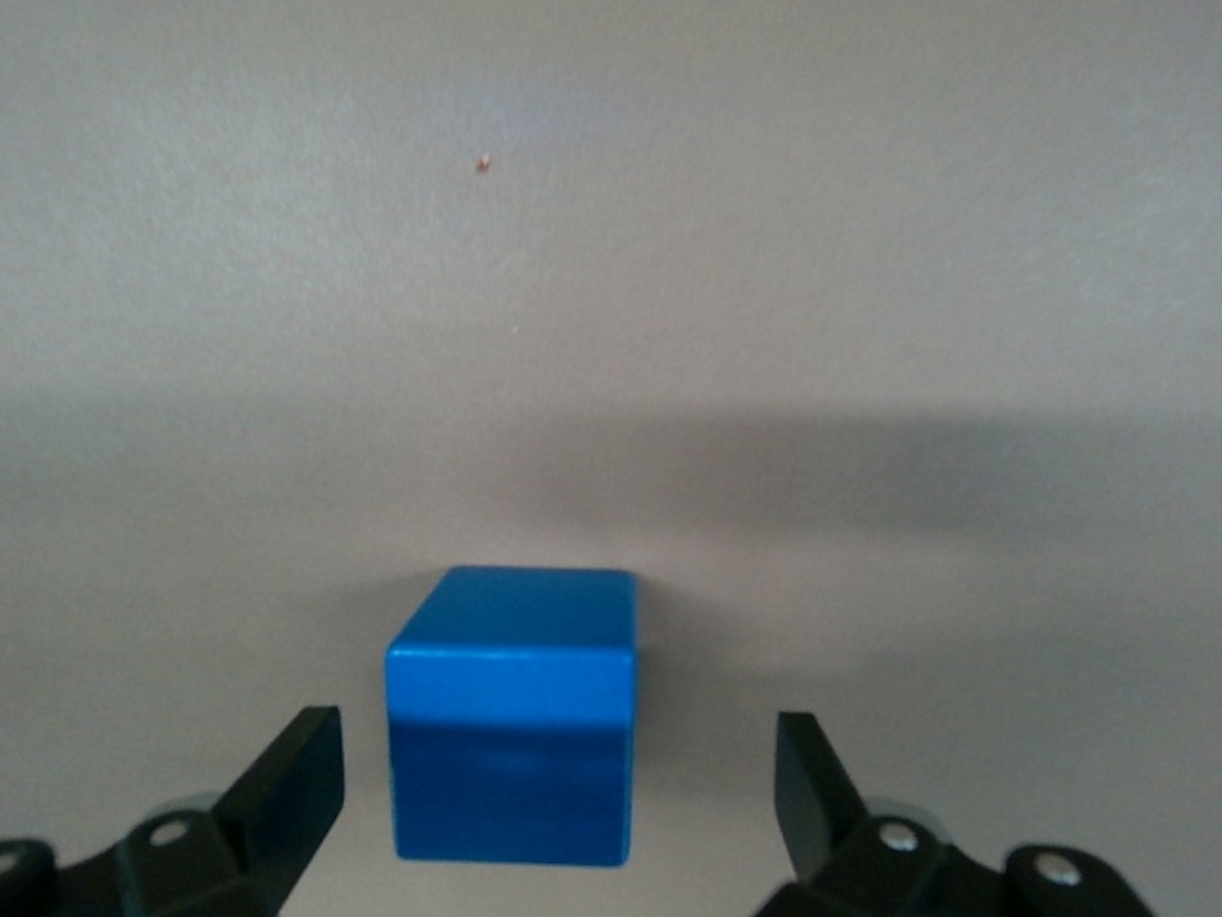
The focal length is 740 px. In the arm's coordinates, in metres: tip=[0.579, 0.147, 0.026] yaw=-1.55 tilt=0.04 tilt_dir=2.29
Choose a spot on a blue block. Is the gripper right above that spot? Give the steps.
Blue block: at (510, 669)
Spot straight below the gripper: (567, 730)
Error right in the picture: about -0.009 m
Error up in the picture: about 0.023 m
Picture right, in the arm's axes = (cos(yaw), sin(yaw)) = (cos(-1.55), sin(-1.55)) = (0.021, -1.000)
Picture up, in the arm's axes = (-sin(yaw), cos(yaw)) = (1.000, 0.021)
Move = error right * picture right + error up * picture up = -0.009 * (0.021, -1.000) + 0.023 * (1.000, 0.021) = (0.023, 0.009) m
Target = tip + move = (0.579, 0.147) + (0.023, 0.009) = (0.602, 0.156) m
Distance to move = sqrt(0.023^2 + 0.009^2) = 0.025 m
Lined up (within 0.02 m)? 0.025 >= 0.02, so no
